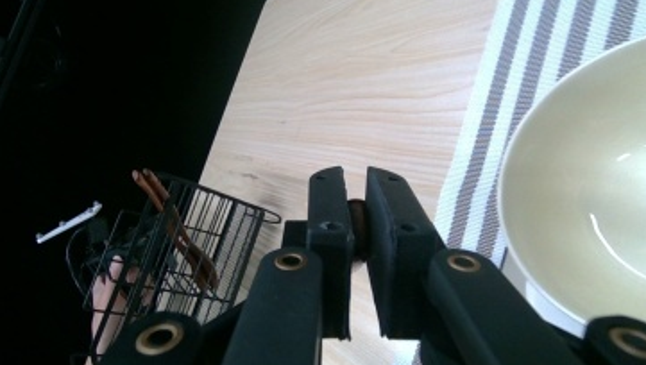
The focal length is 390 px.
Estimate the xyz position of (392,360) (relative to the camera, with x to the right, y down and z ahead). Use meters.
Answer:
(0.050, 0.127, 0.283)

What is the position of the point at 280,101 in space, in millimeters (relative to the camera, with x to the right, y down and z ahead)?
(-61, -115, 544)

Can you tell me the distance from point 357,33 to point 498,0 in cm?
17.4

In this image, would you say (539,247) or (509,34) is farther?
(509,34)

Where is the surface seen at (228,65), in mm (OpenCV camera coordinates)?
(-307, -378, 1235)

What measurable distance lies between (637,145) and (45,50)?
1.217 m

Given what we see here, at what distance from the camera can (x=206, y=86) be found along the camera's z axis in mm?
1212

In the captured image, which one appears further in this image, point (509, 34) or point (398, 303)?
point (509, 34)

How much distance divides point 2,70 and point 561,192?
1.179 meters

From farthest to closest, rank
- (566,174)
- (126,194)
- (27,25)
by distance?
(126,194) → (27,25) → (566,174)

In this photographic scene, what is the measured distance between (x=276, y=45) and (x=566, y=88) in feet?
1.650

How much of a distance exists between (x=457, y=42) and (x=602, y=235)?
0.197 metres

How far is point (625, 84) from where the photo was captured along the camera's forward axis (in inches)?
6.76

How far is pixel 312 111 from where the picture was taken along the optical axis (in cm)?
46.8

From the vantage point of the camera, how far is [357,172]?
0.372m

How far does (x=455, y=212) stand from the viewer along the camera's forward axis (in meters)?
0.280

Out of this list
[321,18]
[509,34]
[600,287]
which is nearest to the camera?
[600,287]

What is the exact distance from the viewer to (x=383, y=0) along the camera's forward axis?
0.424 m

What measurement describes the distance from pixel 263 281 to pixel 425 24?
358 mm

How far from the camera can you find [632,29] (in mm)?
226

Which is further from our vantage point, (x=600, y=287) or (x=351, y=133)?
(x=351, y=133)

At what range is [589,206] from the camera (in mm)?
197

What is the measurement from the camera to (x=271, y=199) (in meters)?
0.479
